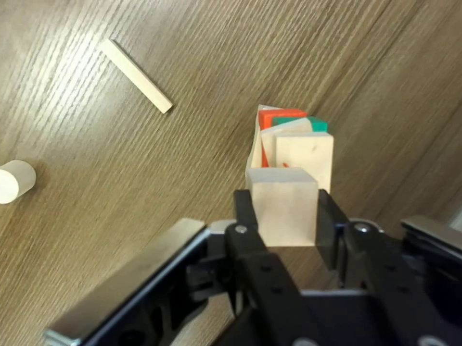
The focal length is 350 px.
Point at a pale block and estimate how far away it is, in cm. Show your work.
Location: (283, 188)
Opposite edges: (282, 168), (282, 246)
Size in the image = 246 - 168 = 78 px
Real size ≈ 3.8 cm
Distance = focal length * real size / size in the image = 350 * 3.8 / 78 = 17.1 cm
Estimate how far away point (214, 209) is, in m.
0.325
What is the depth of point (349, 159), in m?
0.314
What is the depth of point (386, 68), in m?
0.292
